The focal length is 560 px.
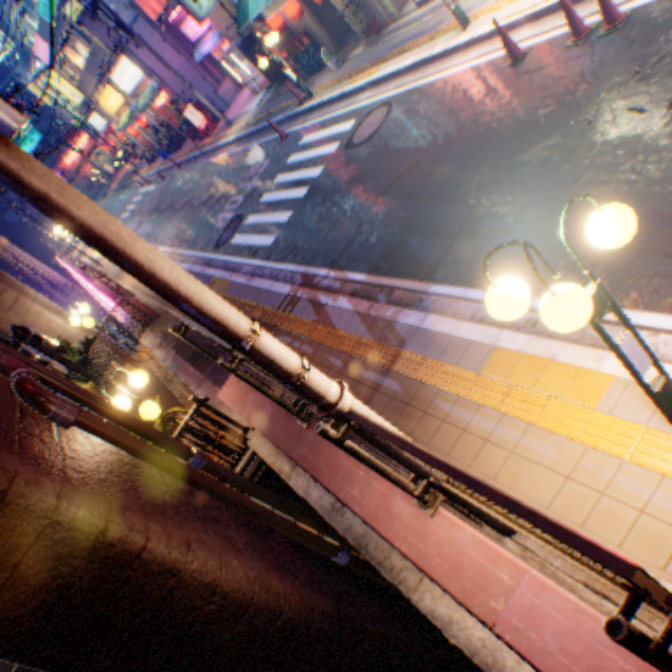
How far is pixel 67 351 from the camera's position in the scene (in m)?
15.2

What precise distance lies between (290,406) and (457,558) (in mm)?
2830

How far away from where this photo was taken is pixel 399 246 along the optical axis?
32.6 feet

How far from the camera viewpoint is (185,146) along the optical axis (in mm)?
36053

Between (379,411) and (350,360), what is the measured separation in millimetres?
1403

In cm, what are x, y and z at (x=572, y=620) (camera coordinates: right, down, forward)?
(140, 170, 324)

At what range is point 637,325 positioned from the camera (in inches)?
223

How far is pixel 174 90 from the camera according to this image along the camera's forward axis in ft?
98.7

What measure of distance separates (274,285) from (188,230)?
11.8m

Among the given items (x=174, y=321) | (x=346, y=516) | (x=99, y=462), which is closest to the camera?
(x=99, y=462)

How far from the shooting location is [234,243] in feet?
56.6

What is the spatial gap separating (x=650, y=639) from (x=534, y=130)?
27.4 feet

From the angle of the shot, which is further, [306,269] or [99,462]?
[306,269]

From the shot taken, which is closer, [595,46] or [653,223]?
[653,223]

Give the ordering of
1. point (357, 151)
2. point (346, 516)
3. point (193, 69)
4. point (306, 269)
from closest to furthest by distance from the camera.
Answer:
point (346, 516) → point (306, 269) → point (357, 151) → point (193, 69)

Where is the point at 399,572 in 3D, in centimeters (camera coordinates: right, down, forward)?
(60, 231, 526)

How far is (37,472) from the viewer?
13.7 ft

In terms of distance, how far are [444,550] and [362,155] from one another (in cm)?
1113

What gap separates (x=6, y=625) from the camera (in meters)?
3.98

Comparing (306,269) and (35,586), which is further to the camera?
(306,269)

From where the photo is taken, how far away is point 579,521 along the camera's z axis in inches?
182

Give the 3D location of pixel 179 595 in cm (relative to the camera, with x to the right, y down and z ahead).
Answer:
(-137, 228, 464)

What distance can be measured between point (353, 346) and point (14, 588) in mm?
5661
